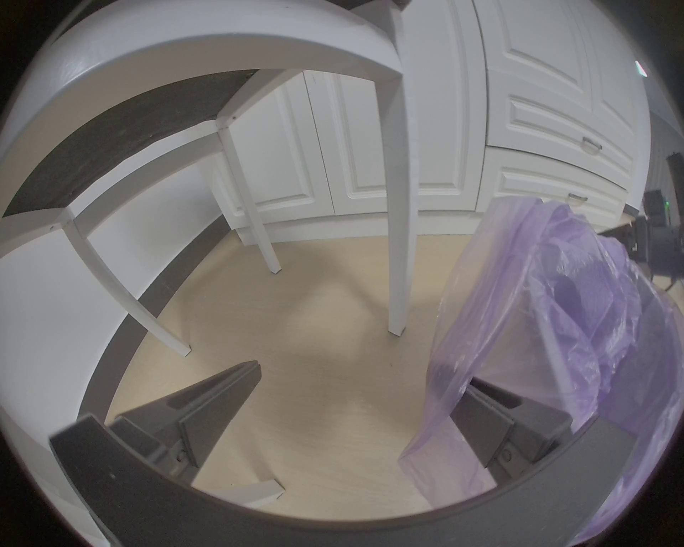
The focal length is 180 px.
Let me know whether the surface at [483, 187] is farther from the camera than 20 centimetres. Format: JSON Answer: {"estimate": true}
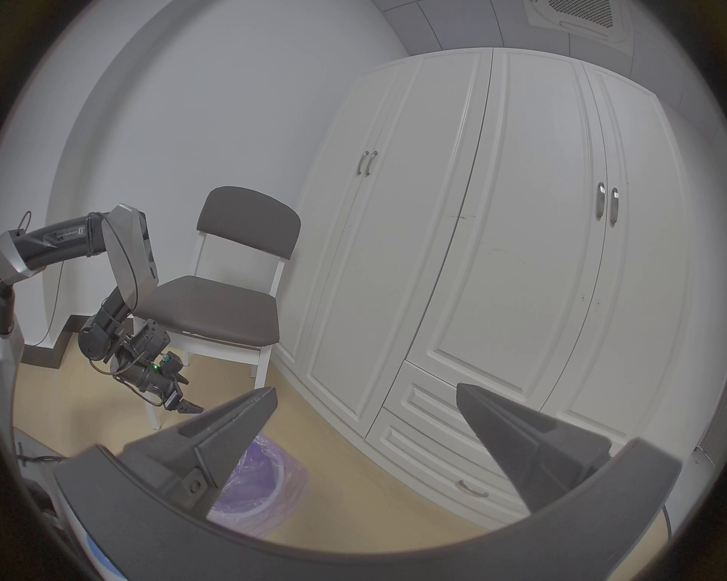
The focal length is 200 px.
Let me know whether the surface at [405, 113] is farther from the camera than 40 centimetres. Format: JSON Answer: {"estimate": true}
